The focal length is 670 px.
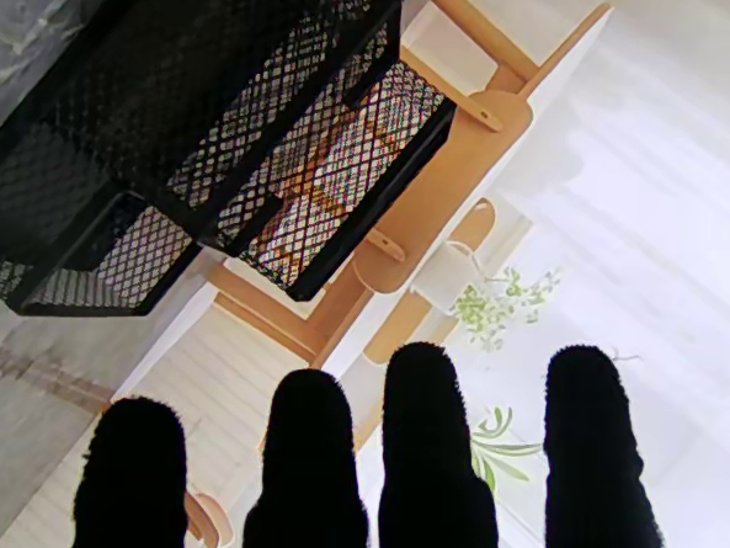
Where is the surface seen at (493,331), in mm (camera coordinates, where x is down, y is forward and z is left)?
(42, 472, -93)

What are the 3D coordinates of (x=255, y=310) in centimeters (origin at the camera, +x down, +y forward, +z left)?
(2.9, 53.8, 8.1)

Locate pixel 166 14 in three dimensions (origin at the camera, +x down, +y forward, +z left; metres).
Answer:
(-0.084, 0.233, 0.062)

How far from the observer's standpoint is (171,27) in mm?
237

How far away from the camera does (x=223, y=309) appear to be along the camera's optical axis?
546 mm

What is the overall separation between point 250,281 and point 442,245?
15.5 cm

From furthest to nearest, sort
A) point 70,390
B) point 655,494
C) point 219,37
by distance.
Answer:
1. point 70,390
2. point 655,494
3. point 219,37

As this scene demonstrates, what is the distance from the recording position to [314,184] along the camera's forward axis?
27.7 centimetres

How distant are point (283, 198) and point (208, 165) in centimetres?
3.1

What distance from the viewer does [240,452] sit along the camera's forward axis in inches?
21.03

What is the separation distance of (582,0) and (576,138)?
10.6cm

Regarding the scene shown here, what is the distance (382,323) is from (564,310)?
13.4 cm

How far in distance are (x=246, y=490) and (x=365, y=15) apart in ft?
1.341

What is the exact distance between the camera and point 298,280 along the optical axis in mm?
277

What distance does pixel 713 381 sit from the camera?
1.385 ft

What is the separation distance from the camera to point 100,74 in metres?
0.228

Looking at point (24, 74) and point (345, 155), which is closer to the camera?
point (24, 74)

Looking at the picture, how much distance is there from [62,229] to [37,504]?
417 mm

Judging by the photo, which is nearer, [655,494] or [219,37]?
[219,37]

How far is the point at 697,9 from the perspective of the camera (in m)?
0.460

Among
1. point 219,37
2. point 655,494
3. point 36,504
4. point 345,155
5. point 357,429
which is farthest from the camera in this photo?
point 36,504

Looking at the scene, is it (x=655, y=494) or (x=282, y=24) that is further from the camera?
(x=655, y=494)

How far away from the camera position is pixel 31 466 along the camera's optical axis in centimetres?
49.8
